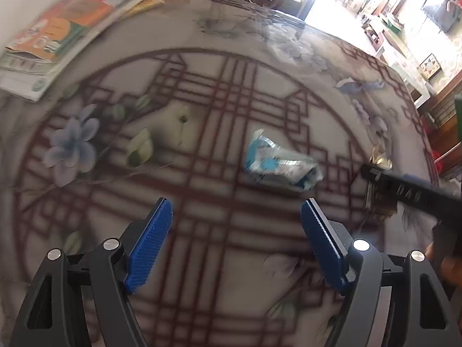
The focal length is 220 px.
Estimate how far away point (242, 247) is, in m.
0.172
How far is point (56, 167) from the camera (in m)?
0.159
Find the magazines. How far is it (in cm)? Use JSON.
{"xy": [72, 26], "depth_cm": 21.9}
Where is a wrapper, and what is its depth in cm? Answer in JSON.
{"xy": [280, 165], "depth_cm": 17.6}
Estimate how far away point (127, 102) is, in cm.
21.5
